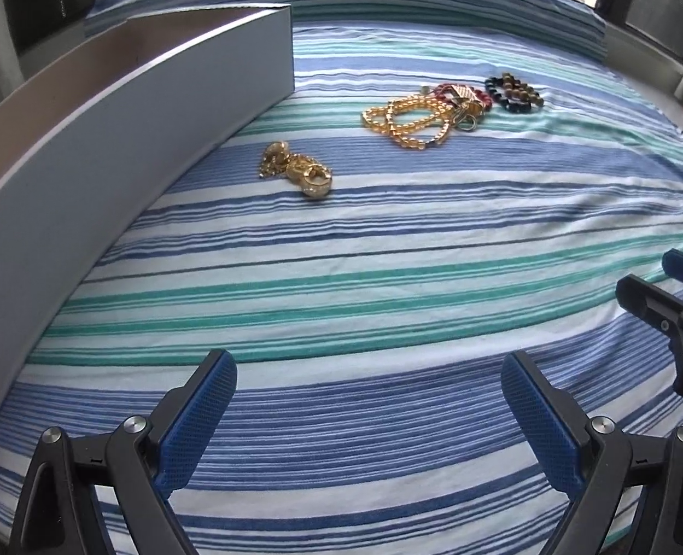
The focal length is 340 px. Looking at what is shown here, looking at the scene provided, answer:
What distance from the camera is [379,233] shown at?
0.209 m

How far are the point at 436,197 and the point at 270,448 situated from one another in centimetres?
19.0

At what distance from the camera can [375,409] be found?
0.152 m

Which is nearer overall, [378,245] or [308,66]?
[378,245]

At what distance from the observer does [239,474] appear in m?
0.133

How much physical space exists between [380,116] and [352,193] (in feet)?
0.364

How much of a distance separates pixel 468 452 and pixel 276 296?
12.9 cm

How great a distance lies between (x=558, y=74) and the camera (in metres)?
0.404

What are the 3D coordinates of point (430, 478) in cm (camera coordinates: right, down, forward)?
(3.9, 9.3, 13.2)

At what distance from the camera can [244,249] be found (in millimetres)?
203

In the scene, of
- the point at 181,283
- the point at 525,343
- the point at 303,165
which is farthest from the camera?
the point at 303,165

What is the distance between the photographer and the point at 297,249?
0.665ft

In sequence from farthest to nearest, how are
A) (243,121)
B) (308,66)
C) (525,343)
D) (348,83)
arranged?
(308,66)
(348,83)
(243,121)
(525,343)

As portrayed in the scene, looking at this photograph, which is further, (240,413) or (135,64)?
(135,64)

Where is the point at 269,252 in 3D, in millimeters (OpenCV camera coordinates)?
(-43, -15, 201)

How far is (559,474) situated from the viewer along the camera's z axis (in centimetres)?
6.1

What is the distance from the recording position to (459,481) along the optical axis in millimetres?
130

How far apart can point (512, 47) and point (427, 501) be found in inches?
26.36

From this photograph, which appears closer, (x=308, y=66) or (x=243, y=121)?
(x=243, y=121)

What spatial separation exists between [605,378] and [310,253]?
19.7cm

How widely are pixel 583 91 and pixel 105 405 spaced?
2.206 ft

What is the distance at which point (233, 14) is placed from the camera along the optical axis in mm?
243

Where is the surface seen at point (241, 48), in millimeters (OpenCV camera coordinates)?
(-85, -182, 218)
